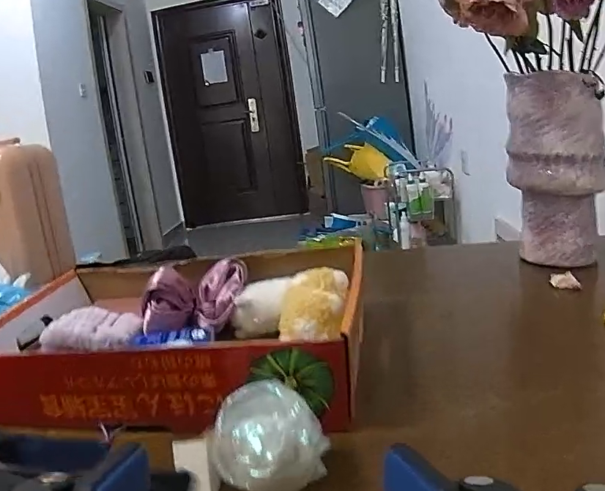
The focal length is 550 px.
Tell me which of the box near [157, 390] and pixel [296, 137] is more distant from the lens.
pixel [296, 137]
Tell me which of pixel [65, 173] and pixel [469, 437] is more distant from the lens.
pixel [65, 173]
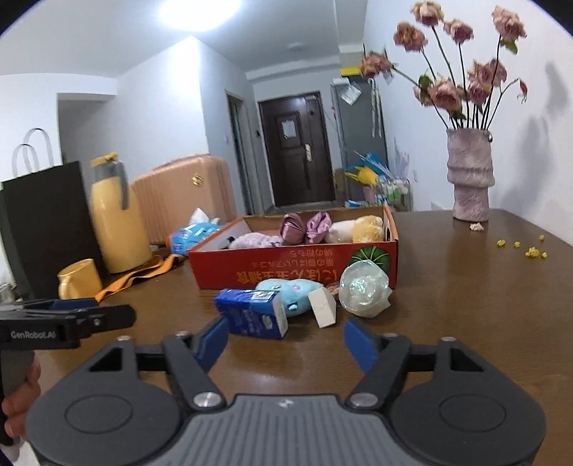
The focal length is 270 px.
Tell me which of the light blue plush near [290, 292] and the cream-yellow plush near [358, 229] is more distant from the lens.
the cream-yellow plush
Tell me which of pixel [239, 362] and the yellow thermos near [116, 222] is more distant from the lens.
the yellow thermos near [116, 222]
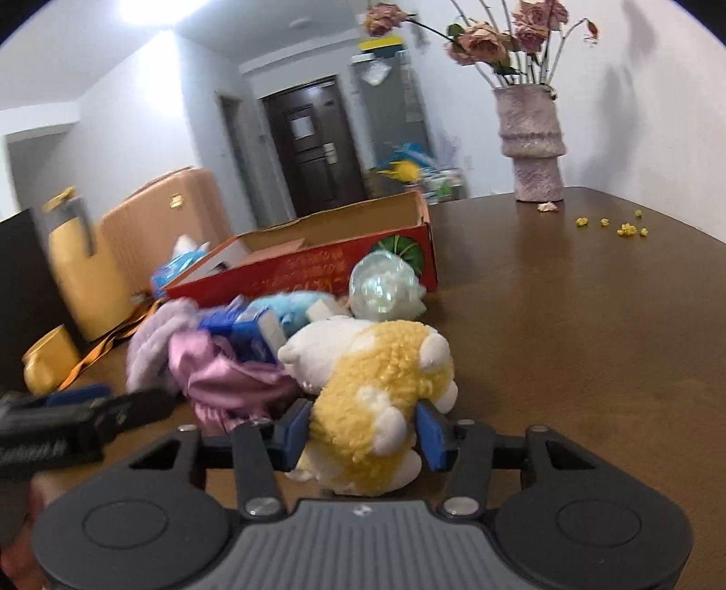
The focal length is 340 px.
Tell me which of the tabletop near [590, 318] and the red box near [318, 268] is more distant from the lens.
the red box
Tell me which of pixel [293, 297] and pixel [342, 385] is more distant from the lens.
pixel [293, 297]
